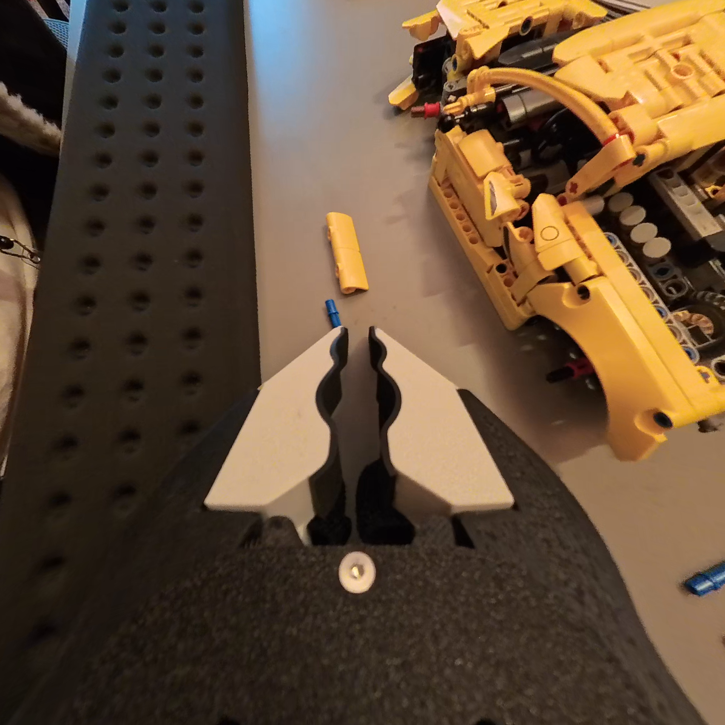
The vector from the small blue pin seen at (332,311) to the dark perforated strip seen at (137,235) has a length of 105 millimetres.
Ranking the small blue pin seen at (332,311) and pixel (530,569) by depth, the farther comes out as the small blue pin seen at (332,311).
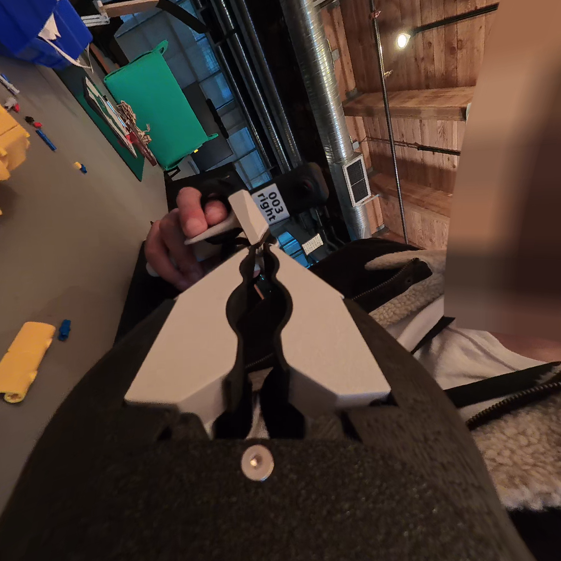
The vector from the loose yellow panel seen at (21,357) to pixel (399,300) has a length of 325 millimetres.
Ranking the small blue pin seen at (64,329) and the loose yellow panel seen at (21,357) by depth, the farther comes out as the small blue pin.
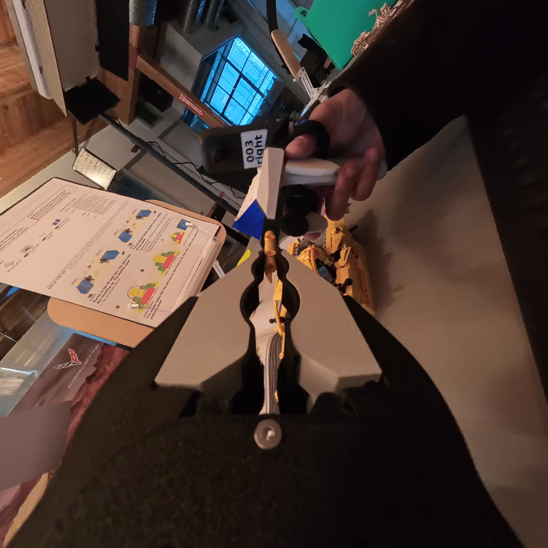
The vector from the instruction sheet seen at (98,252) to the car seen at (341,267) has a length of 499 millimetres.
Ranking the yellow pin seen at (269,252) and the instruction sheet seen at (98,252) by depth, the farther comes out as the instruction sheet.
